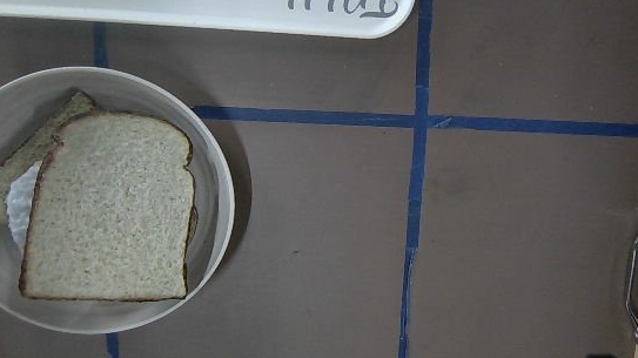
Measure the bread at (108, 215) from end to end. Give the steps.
Physical size: about 13.7 cm
Edge pixels: (102, 298), (117, 112)
Apparent size = sqrt((117 - 102)^2 + (298 - 112)^2) = 187 px
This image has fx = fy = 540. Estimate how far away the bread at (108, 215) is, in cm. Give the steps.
Distance = focal length * physical size / apparent size = 540 * 13.7 / 187 = 39.6 cm
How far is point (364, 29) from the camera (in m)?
0.398
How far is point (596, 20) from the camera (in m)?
0.401
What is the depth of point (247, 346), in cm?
45.2
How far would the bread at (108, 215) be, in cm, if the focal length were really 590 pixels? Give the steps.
Distance = focal length * physical size / apparent size = 590 * 13.7 / 187 = 43.2 cm
